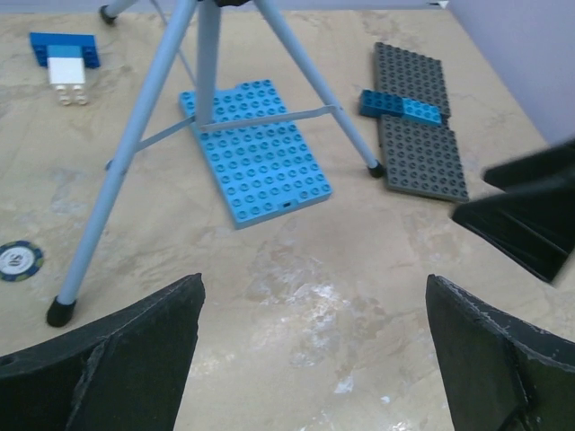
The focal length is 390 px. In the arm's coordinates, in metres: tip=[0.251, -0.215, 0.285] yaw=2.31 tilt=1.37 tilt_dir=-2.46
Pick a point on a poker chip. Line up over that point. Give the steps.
Poker chip: pixel (15, 262)
Where the gripper would land: (237, 377)
Error right in the picture: about -0.214 m
Error up in the picture: about 0.087 m
Picture right, in the arm's axes = (cos(yaw), sin(yaw)) = (cos(2.31), sin(2.31)) = (-0.674, 0.739)
Picture up, in the arm's axes = (-sin(yaw), cos(yaw)) = (-0.739, -0.674)
Move = error right * picture right + error up * picture up = -0.214 * (-0.674, 0.739) + 0.087 * (-0.739, -0.674) = (0.080, -0.217) m
Target = tip + move = (0.251, -0.215) + (0.080, -0.217) = (0.331, -0.432) m
Length of the move = sqrt(0.080^2 + (-0.217)^2) = 0.231 m
Lined up already (within 0.02 m)? 0.231 >= 0.02, so no
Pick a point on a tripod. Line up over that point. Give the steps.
Tripod: pixel (165, 58)
Where the gripper would land: (237, 377)
Error right in the picture: about -0.096 m
Error up in the picture: about 0.187 m
Picture right, in the arm's axes = (cos(yaw), sin(yaw)) = (cos(2.31), sin(2.31)) = (-0.674, 0.739)
Picture up, in the arm's axes = (-sin(yaw), cos(yaw)) = (-0.739, -0.674)
Move = error right * picture right + error up * picture up = -0.096 * (-0.674, 0.739) + 0.187 * (-0.739, -0.674) = (-0.073, -0.197) m
Target = tip + move = (0.251, -0.215) + (-0.073, -0.197) = (0.178, -0.412) m
Length of the move = sqrt((-0.073)^2 + (-0.197)^2) = 0.210 m
Lined up already (within 0.02 m)? 0.210 >= 0.02, so no
